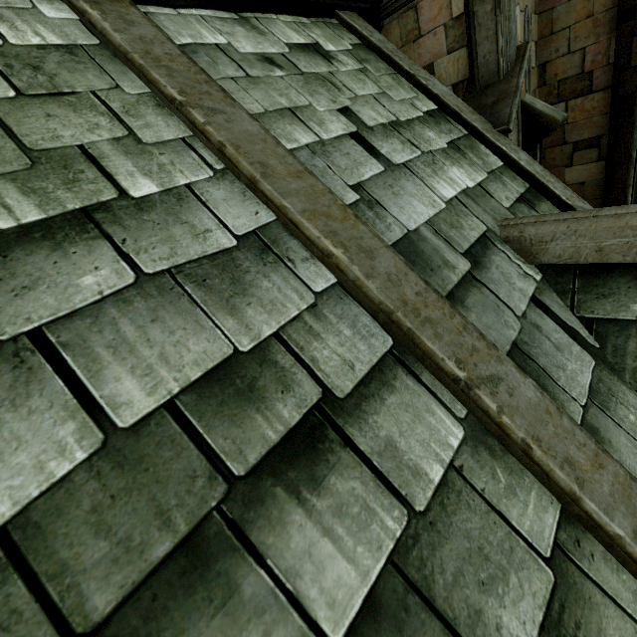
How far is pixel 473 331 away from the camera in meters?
2.49

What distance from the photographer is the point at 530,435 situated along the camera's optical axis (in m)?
2.17

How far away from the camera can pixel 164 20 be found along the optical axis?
3.40 m

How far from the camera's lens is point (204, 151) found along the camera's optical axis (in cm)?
261

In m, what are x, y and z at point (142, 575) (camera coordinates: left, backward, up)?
(0.70, -1.28, -1.03)

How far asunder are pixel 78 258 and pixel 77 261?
0.02 meters

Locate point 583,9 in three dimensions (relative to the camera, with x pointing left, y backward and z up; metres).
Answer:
(-5.26, -6.32, 6.13)

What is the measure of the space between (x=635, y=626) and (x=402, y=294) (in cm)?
243

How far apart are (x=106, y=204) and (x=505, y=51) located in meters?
6.45

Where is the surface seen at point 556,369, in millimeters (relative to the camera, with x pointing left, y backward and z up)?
(-2123, -2836, -456)

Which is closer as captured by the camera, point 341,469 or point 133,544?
point 133,544

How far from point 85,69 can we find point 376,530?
12.9ft

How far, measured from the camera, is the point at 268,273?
2.23 metres

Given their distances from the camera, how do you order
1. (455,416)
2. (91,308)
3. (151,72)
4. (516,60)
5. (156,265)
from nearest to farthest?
(91,308) → (156,265) → (455,416) → (151,72) → (516,60)

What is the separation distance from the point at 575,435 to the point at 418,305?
4.81 feet

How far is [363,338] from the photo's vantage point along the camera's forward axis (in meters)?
2.24

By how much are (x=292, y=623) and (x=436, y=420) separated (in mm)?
1331

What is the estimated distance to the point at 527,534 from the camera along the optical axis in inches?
76.6

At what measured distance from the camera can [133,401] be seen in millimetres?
1547

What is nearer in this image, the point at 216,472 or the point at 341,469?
the point at 216,472

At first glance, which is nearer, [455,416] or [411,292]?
[455,416]

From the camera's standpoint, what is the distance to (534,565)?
73.4 inches

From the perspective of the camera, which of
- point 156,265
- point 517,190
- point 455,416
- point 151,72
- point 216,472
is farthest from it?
point 517,190
